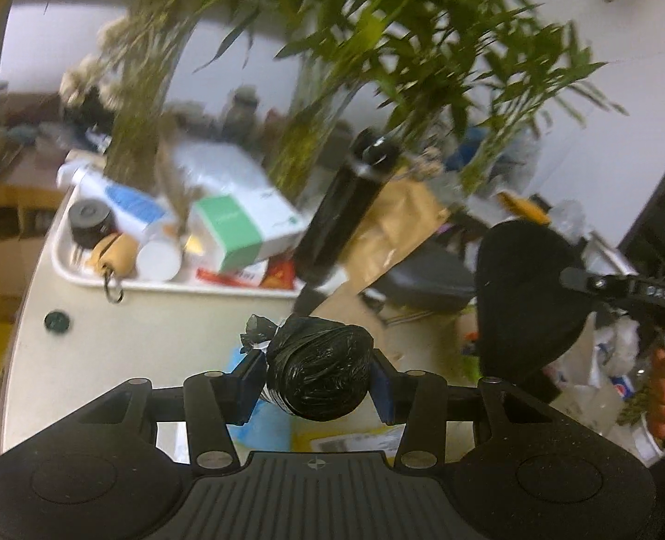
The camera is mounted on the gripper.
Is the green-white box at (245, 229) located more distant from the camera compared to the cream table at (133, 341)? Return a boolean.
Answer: true
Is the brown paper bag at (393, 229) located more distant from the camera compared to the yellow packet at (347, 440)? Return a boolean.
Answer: true
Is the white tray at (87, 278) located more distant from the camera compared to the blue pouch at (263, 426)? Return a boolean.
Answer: true
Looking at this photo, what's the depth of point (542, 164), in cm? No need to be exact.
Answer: 126 cm
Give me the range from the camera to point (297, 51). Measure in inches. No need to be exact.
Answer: 18 in
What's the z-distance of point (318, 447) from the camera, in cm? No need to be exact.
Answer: 28 cm
